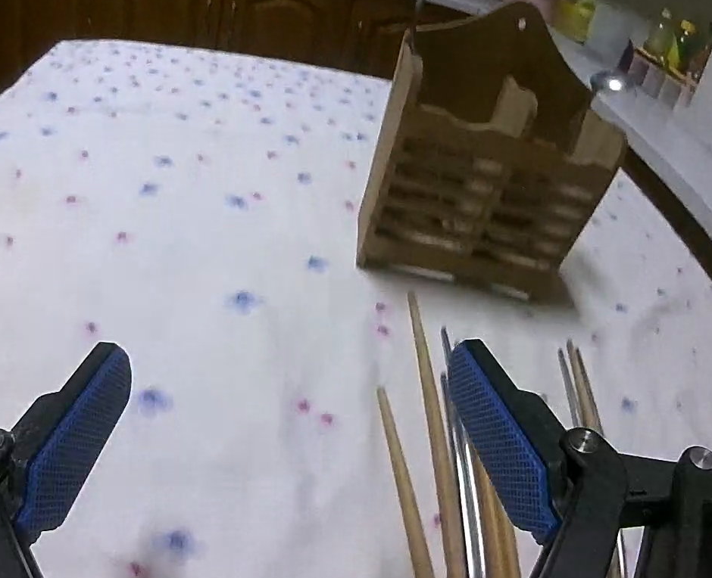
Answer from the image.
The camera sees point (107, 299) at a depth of 231 mm.
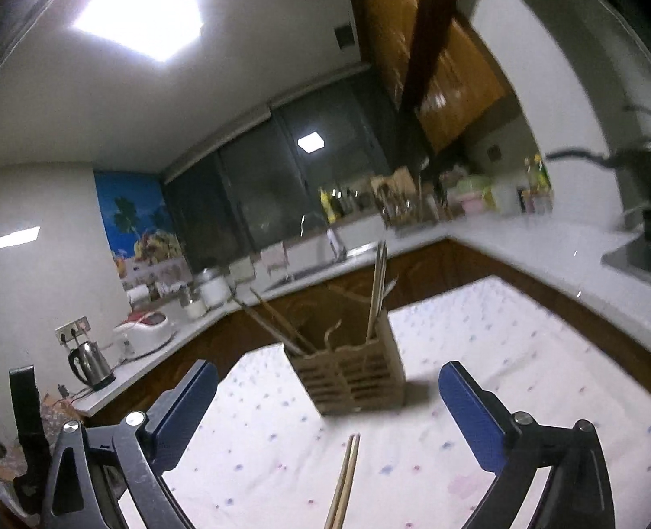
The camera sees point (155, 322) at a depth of 1167 mm.
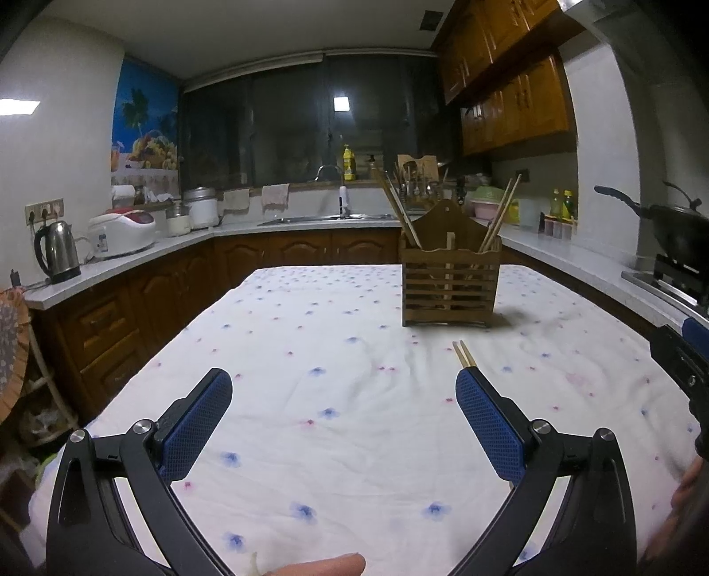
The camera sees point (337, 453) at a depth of 189 mm.
